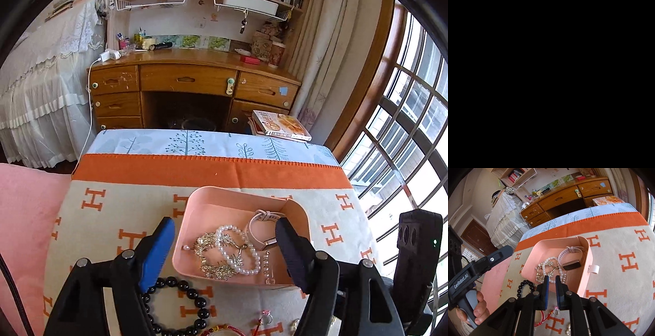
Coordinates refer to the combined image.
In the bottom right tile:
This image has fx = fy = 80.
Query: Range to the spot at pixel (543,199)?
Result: It's roughly 71.6 cm from the lens.
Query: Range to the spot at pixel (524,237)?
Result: It's roughly 48.5 cm from the lens.
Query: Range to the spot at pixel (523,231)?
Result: It's roughly 114.7 cm from the lens.
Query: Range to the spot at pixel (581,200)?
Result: It's roughly 65.3 cm from the lens.
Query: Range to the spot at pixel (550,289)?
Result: It's roughly 19.2 cm from the lens.
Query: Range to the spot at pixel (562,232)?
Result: It's roughly 28.2 cm from the lens.
